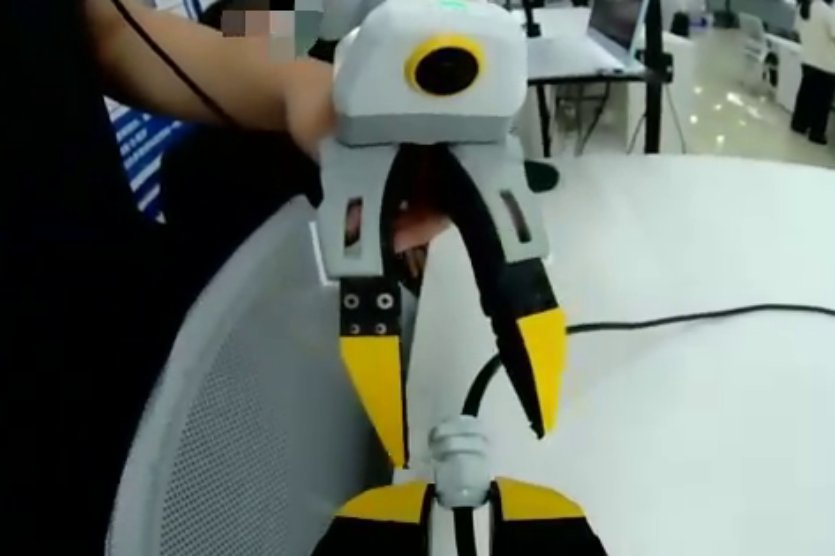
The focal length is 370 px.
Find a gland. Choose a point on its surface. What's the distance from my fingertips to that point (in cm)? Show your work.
Where the fingertips would meet: at (458, 472), depth ≈ 12.5 cm
Gland: at (459, 458), depth ≈ 11.5 cm
Forward = object depth - fingertip depth = 11.5 - 12.5 = -1.0 cm
Right of the fingertips ≈ 0.0 cm
Down from the fingertips ≈ -1.1 cm
Total distance = sqrt(forward^2 + right^2 + down^2) = sqrt((-1.0)^2 + 0.0^2 + (-1.1)^2) = 1.5 cm
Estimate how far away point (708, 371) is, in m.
0.27
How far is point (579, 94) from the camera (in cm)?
211.3
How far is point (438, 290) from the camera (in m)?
0.40
